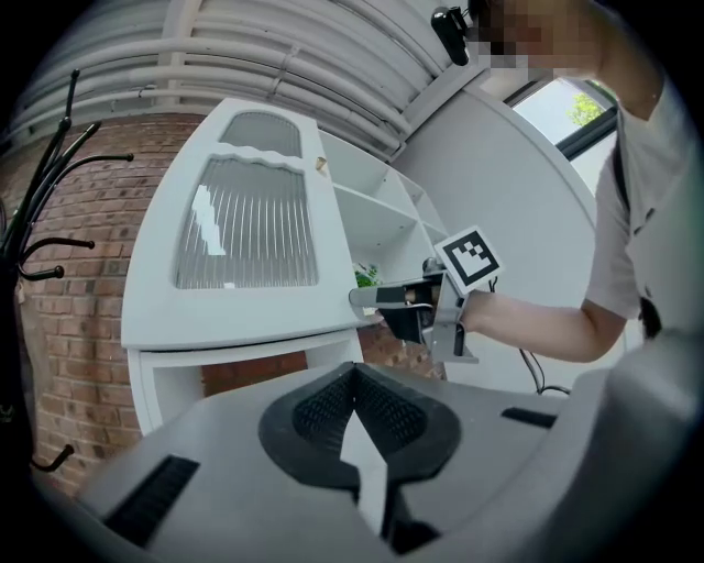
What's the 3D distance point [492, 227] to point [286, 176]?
113.3 cm
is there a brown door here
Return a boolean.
false
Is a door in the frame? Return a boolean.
true
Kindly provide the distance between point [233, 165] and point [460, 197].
127.1 cm
